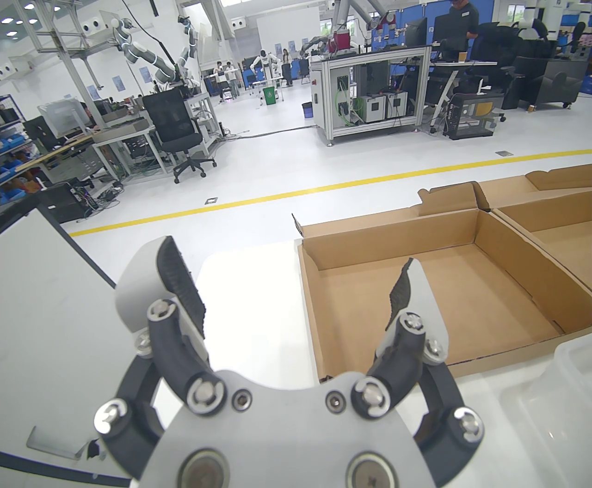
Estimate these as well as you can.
Which is nearer to the camera, would you say: the surface at (339, 168) or the surface at (506, 432)?
surface at (506, 432)
Which is nearer to the camera, would you say: the surface at (200, 206) or the surface at (285, 381)?
surface at (285, 381)
Which is nearer to the camera, would you say: the surface at (373, 206) or the surface at (391, 33)?
surface at (373, 206)
Please tell me the depth of the surface at (424, 251) as seen from the camera. I need it in feet. Just the number.
1.3
